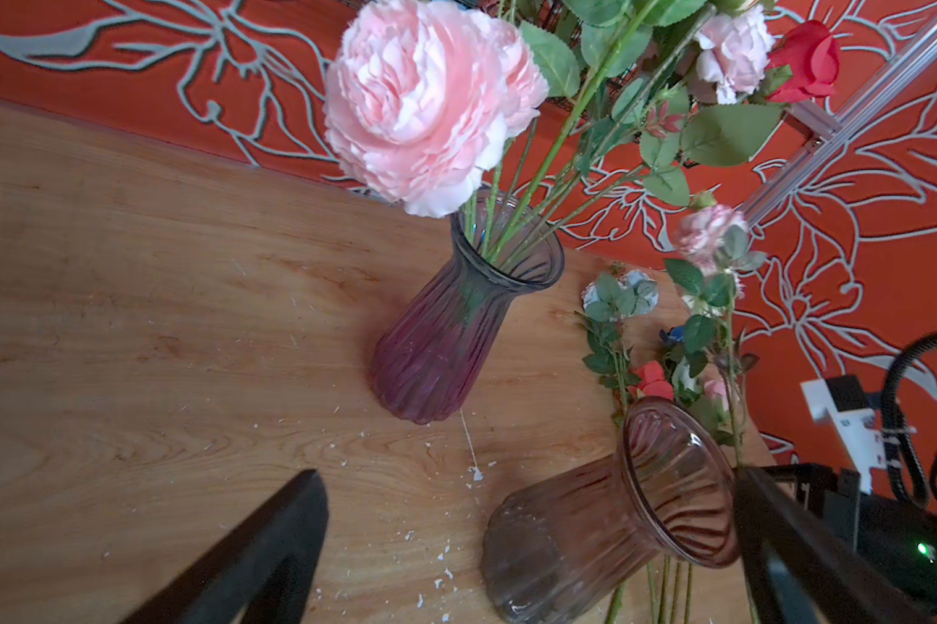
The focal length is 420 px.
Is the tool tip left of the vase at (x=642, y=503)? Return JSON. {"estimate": true}
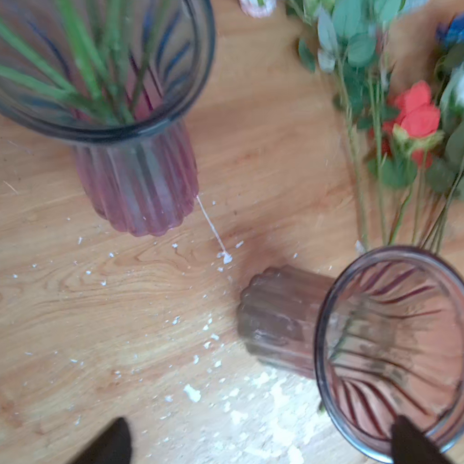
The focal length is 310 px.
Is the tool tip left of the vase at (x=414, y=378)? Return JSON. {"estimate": true}
